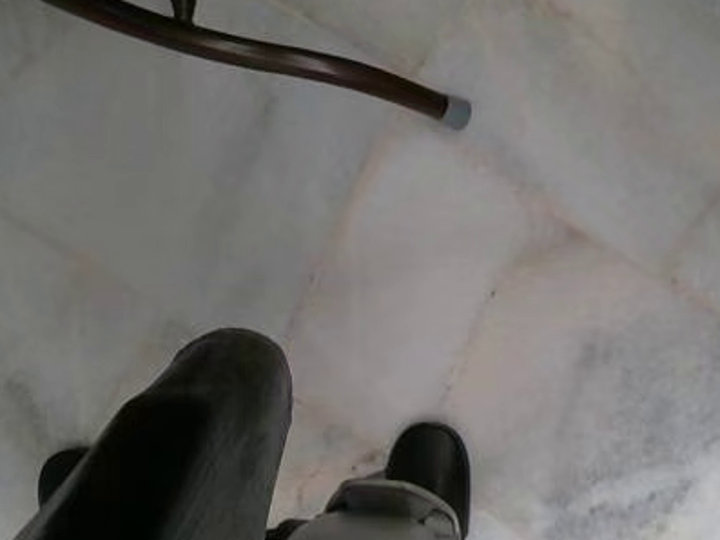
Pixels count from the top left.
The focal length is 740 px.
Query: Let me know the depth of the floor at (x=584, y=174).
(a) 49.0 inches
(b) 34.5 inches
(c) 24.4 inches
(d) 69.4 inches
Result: (c)
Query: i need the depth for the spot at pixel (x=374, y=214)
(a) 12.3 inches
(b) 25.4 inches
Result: (b)
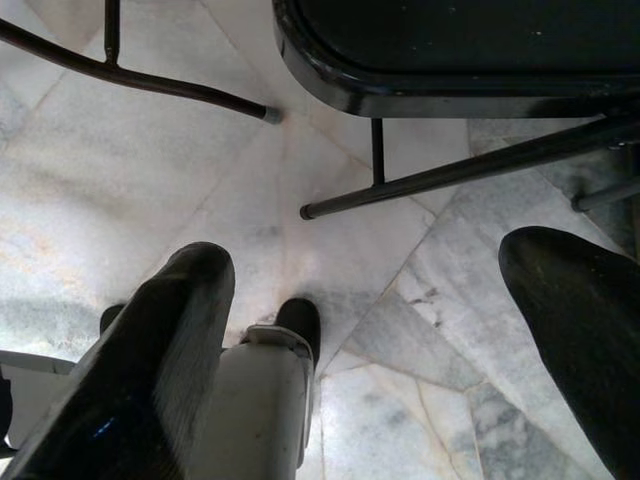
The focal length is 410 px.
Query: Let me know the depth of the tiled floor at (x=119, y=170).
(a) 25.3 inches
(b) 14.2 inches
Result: (a)
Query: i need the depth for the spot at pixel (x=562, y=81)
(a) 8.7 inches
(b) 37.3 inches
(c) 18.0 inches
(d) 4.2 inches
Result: (a)
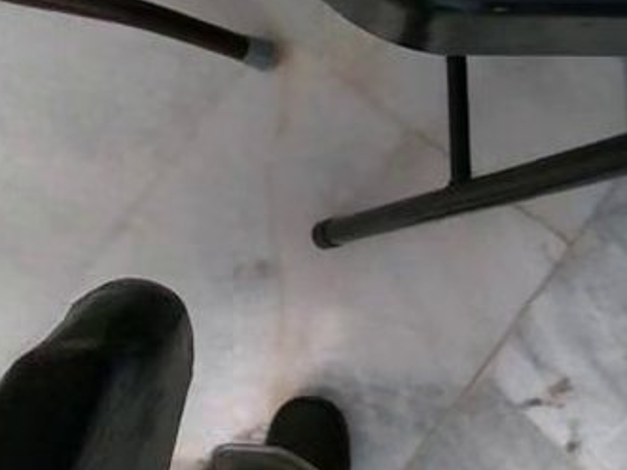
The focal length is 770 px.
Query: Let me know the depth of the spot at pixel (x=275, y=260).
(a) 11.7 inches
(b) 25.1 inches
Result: (b)
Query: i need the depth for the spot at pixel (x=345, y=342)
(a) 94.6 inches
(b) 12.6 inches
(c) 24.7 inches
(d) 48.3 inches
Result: (c)
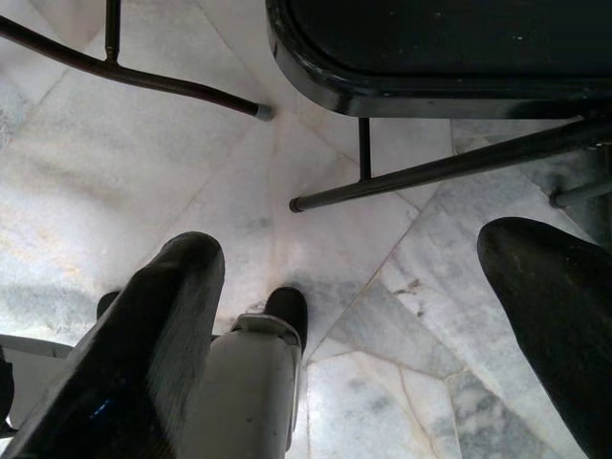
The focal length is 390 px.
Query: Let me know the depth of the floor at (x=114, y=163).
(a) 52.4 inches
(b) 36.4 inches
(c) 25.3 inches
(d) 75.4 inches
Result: (c)
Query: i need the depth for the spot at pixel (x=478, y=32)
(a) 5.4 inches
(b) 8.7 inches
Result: (b)
